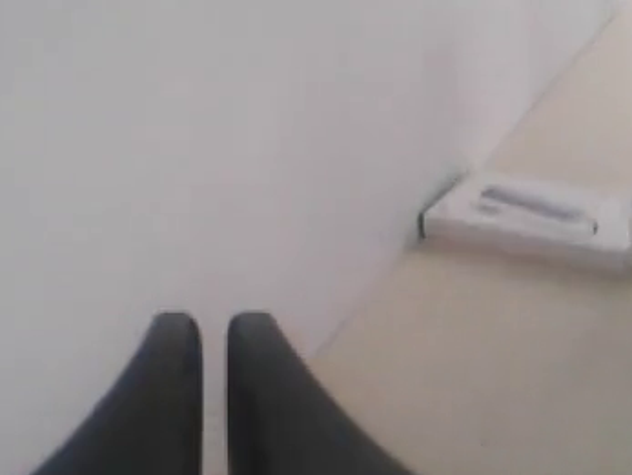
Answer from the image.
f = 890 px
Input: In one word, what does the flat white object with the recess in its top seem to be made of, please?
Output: Plastic
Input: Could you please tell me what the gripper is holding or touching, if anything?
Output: The gripper does not appear to be holding anything.
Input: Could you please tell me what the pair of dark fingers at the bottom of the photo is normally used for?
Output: They are normally used for gripping and picking up objects.
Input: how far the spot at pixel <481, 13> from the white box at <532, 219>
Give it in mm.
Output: Around 199 mm, point to point.
